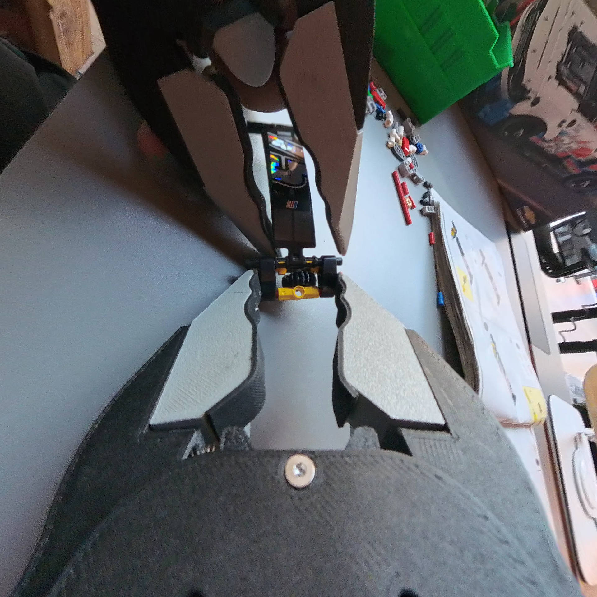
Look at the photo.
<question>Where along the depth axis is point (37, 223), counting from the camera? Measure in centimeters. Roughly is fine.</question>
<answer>10</answer>
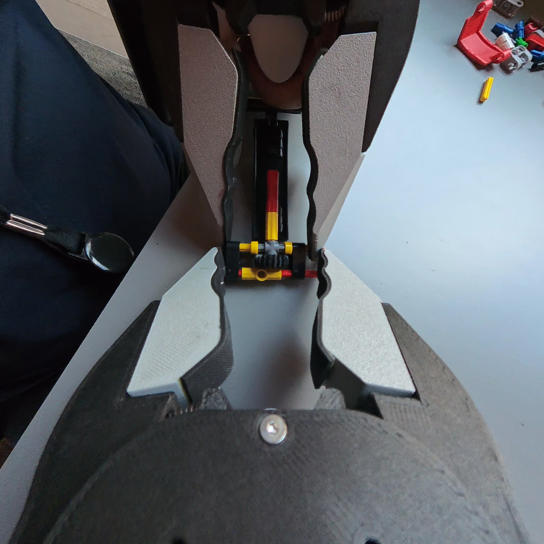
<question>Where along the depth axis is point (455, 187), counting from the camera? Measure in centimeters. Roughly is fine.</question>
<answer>17</answer>
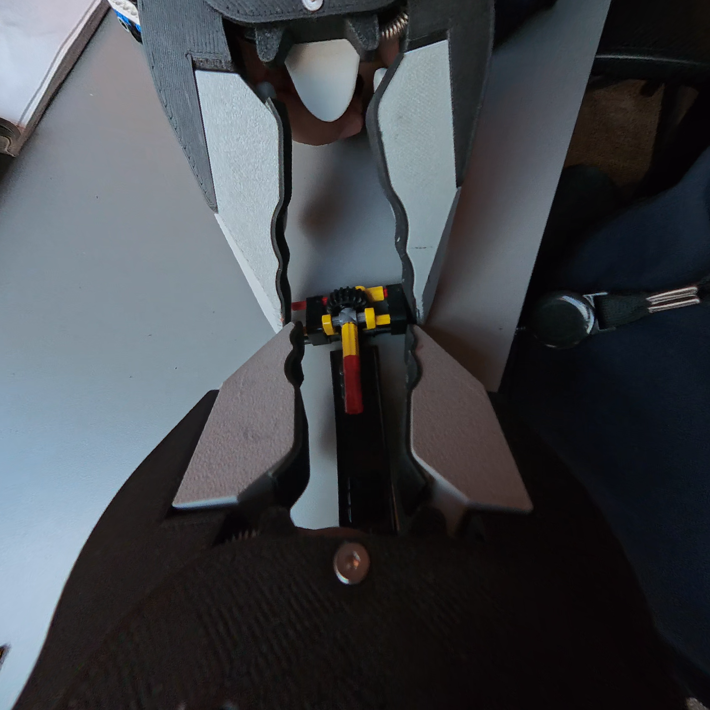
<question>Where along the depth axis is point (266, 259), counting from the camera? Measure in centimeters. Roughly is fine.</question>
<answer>12</answer>
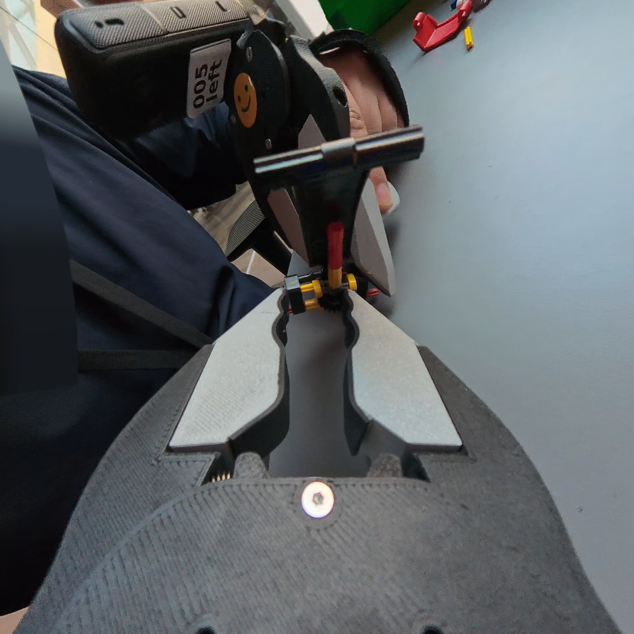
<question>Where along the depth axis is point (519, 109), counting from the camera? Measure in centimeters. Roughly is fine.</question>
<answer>15</answer>
